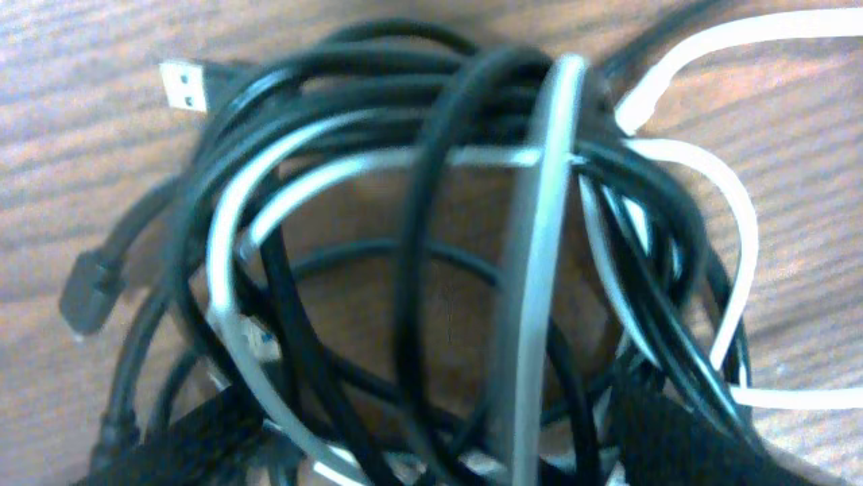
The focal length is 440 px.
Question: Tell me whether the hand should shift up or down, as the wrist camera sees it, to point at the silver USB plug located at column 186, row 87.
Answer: Go up to aim at the silver USB plug located at column 186, row 87.

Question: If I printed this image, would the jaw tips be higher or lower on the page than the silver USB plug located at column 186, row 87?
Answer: In the image, the jaw tips appear lower than the silver USB plug located at column 186, row 87.

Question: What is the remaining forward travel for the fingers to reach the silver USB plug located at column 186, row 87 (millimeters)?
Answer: About 65 millimetres, forward only.

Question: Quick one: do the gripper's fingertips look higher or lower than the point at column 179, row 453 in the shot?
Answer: In the shot, the gripper's fingertips appear higher than the point at column 179, row 453.

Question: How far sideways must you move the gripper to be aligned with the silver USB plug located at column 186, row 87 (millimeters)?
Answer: Best guess: 73 millimetres to the left.

